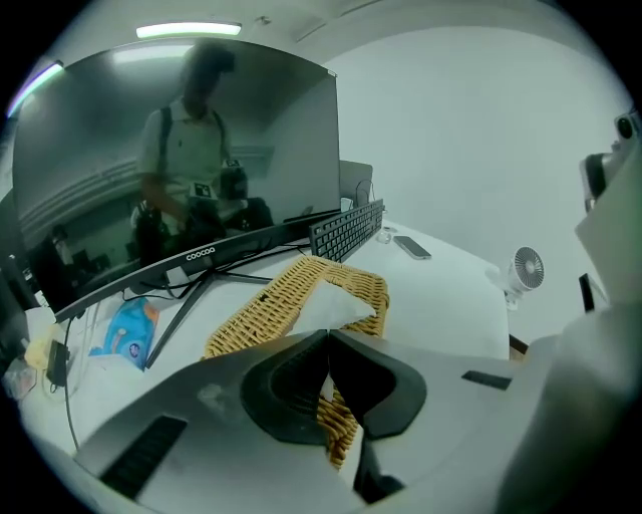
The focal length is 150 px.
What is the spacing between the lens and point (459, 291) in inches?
11.60

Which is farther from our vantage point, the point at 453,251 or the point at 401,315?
the point at 453,251

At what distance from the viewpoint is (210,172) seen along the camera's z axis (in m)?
0.16

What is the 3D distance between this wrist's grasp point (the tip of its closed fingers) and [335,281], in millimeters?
75

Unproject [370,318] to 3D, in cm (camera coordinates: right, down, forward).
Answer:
(4.7, 6.2, 14.1)

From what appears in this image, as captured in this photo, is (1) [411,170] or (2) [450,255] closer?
(2) [450,255]

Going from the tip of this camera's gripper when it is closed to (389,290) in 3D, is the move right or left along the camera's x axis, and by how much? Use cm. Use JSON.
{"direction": "right", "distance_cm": 13.2}

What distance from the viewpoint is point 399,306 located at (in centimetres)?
26.3

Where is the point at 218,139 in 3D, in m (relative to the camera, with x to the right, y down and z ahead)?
(-0.146, -0.163, 0.153)

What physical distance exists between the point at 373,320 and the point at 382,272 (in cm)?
23.4

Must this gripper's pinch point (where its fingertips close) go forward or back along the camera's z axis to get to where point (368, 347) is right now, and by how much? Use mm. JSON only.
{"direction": "back", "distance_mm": 33}

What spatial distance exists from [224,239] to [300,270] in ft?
0.43

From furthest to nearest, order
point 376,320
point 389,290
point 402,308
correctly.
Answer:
point 389,290, point 402,308, point 376,320

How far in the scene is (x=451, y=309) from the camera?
0.822ft

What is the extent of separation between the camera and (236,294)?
26.1cm

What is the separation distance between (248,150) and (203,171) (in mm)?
73

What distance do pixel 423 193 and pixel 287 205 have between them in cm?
60.2

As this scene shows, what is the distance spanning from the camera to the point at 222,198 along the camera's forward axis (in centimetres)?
18.8

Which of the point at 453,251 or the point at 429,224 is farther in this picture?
the point at 429,224

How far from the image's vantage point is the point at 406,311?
0.25m

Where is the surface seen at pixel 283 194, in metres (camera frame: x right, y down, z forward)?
(-0.071, -0.111, 0.253)

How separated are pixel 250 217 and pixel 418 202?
671mm

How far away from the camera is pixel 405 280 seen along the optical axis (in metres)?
0.33

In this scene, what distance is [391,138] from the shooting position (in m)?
0.56

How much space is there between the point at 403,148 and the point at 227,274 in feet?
2.62

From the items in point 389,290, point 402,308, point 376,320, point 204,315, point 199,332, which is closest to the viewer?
point 376,320

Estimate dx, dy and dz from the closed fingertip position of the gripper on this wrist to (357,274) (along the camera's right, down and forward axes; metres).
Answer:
(0.036, -0.030, 0.083)
